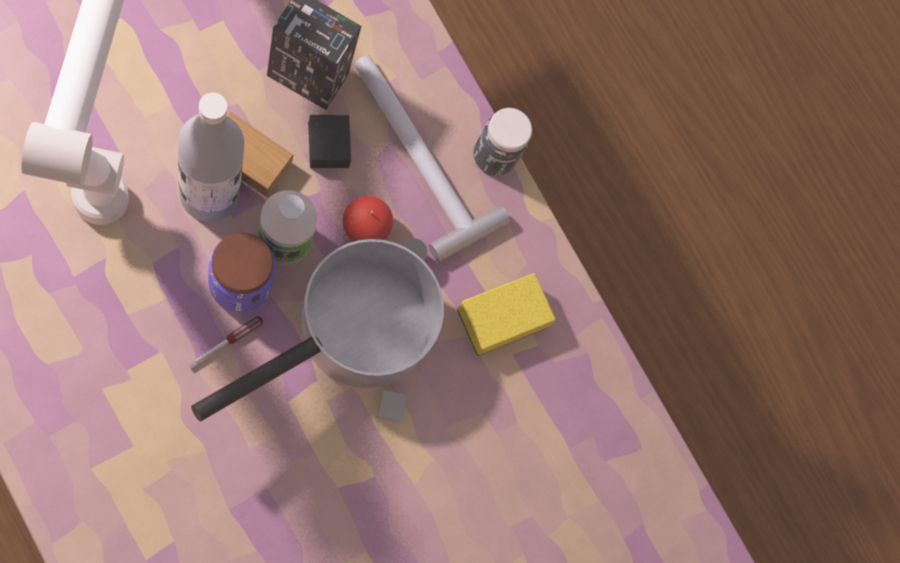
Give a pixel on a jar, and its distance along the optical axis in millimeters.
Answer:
(241, 271), 1709 millimeters

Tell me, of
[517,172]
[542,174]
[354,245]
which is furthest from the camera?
[542,174]

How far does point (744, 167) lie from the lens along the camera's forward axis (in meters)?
2.741

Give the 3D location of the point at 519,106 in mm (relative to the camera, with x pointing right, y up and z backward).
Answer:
(131, 330, -2691)

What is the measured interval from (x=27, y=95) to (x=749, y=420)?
4.698 feet

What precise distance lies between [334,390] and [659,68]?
124.6 cm

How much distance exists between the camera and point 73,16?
1856mm

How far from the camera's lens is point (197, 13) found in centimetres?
188.7

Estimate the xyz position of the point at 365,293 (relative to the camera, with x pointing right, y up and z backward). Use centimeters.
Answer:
(-10.8, -1.5, -182.5)

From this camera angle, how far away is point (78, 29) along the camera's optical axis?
1.441m

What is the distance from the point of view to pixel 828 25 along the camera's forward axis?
2855 millimetres

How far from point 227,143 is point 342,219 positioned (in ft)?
0.801

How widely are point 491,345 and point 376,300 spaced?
0.523 feet

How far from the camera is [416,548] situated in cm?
175.8

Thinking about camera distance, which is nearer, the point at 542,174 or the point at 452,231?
the point at 452,231

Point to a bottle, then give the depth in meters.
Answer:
(287,226), 1.712 meters

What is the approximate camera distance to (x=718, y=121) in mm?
2757

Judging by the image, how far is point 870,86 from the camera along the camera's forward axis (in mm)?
2836
